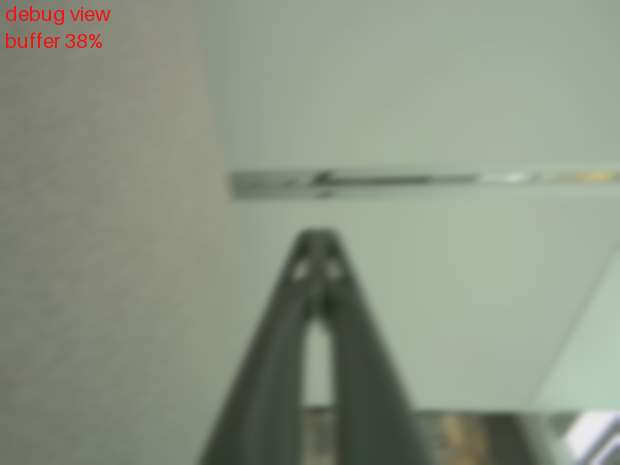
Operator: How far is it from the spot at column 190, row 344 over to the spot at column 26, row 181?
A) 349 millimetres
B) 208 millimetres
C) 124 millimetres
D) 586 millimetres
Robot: B
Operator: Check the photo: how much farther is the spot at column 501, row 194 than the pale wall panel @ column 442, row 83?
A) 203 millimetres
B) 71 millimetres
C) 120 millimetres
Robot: C
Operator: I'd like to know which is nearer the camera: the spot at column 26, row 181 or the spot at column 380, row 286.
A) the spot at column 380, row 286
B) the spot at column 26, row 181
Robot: B
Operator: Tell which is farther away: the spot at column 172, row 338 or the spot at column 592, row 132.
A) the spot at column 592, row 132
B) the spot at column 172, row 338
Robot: A
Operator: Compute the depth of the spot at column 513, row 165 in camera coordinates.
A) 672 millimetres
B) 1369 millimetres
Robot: A
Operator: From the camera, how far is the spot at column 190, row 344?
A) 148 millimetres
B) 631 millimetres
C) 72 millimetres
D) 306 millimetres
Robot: D
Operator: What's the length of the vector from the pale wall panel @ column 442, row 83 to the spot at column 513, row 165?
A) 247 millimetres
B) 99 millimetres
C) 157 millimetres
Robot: A
